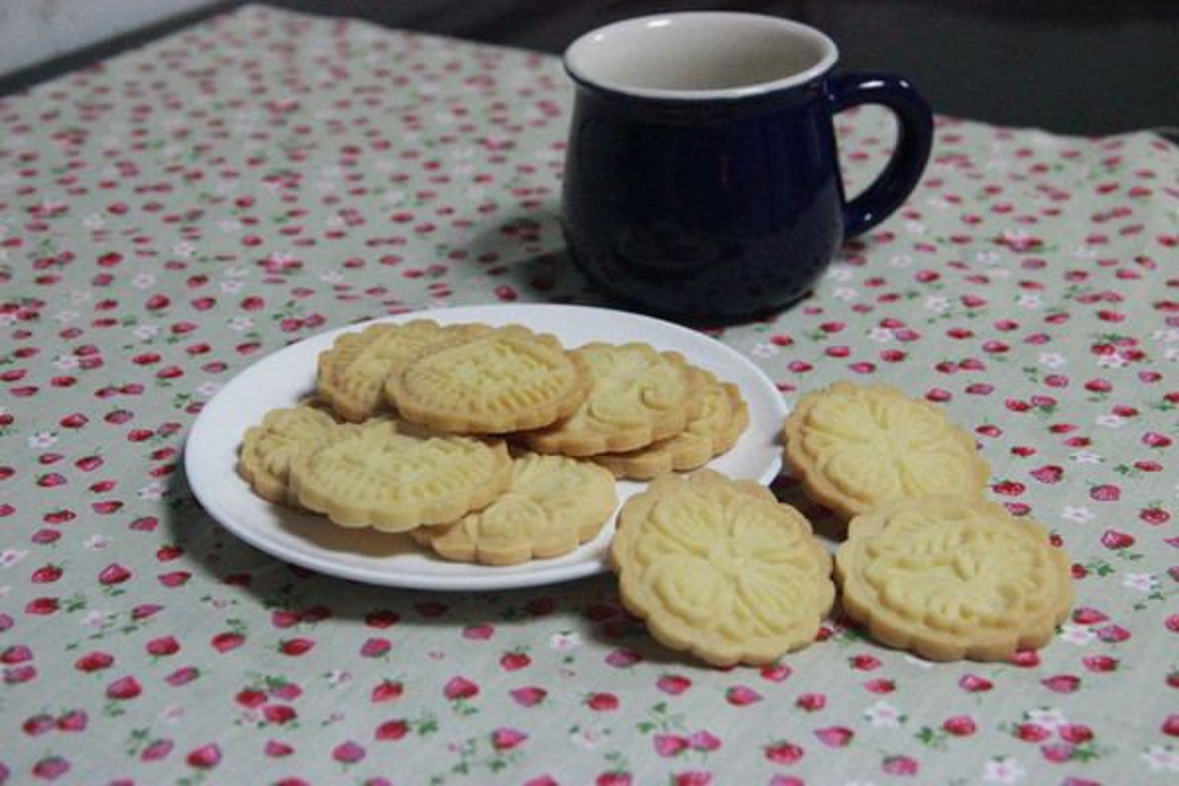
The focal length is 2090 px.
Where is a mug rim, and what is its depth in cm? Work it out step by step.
Position in the image: (682, 95)
Edge pixels: (562, 59), (838, 56)
Size in the image = √((838 - 562)² + (59 - 56)²) = 276 px
Actual size ≈ 8.6 cm
Distance = focal length · actual size / size in the image = 2090 · 8.6 / 276 = 65.1 cm
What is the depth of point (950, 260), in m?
0.726
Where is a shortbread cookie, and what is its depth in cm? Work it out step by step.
Position in the image: (954, 578)
Edge pixels: (836, 561), (1071, 598)
Size in the image = √((1071 - 836)² + (598 - 561)²) = 238 px
Actual size ≈ 6.0 cm
Distance = focal length · actual size / size in the image = 2090 · 6.0 / 238 = 52.7 cm
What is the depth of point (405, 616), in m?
0.539
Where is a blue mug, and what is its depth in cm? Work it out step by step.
Position in the image: (720, 162)
Edge pixels: (562, 189), (932, 122)
Size in the image = √((932 - 562)² + (189 - 122)²) = 376 px
Actual size ≈ 11.7 cm
Distance = focal length · actual size / size in the image = 2090 · 11.7 / 376 = 65.0 cm
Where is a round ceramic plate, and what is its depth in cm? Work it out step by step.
Position in the image: (403, 553)
Edge pixels: (197, 494), (781, 399)
Size in the image = √((781 - 197)² + (494 - 399)²) = 592 px
Actual size ≈ 16.0 cm
Distance = focal length · actual size / size in the image = 2090 · 16.0 / 592 = 56.5 cm
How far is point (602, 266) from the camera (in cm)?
66.6
